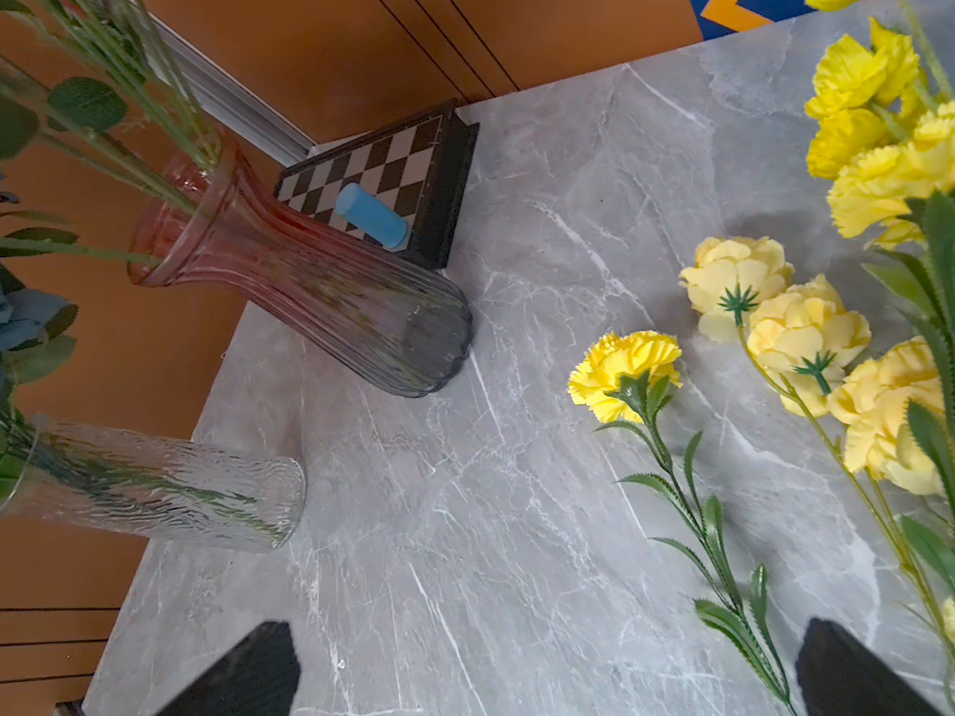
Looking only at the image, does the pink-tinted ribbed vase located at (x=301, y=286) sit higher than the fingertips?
Yes.
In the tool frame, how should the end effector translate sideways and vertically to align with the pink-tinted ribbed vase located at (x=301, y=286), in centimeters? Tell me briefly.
It's 16 centimeters left and 3 centimeters down.
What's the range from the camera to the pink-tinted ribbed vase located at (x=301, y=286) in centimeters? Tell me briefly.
Its depth is about 34 centimeters.
